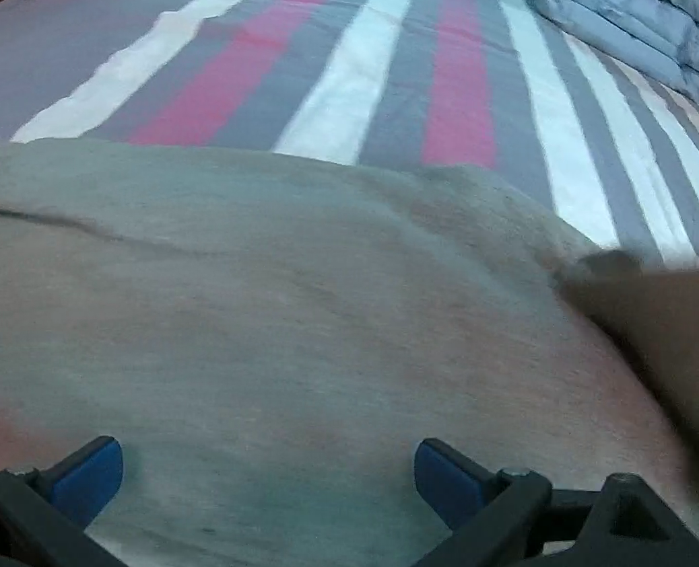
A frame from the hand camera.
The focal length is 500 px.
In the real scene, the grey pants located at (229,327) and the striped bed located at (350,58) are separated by 0.364 m, point to point.
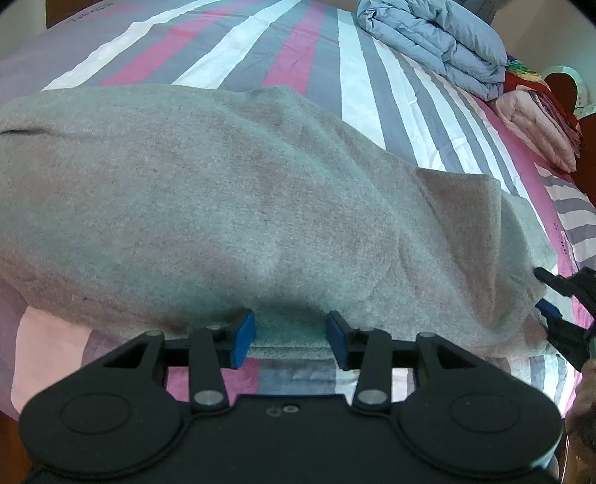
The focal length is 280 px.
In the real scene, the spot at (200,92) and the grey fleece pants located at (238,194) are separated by 0.144 m, point to point.
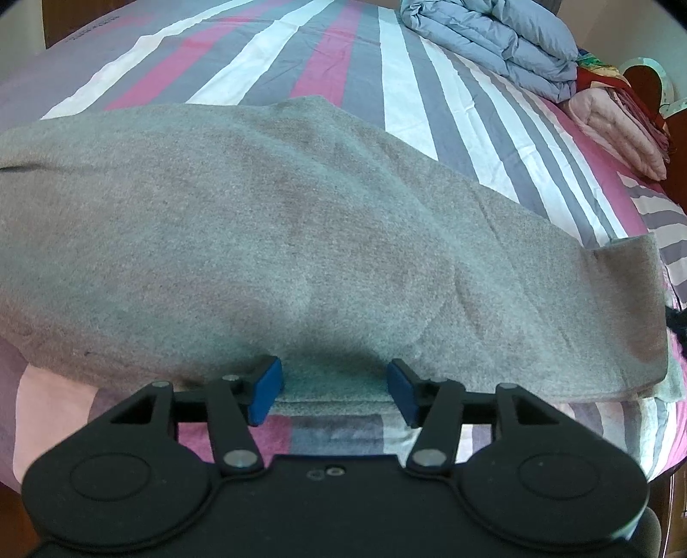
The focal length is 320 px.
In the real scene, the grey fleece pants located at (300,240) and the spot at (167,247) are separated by 0.079 m, point to point.
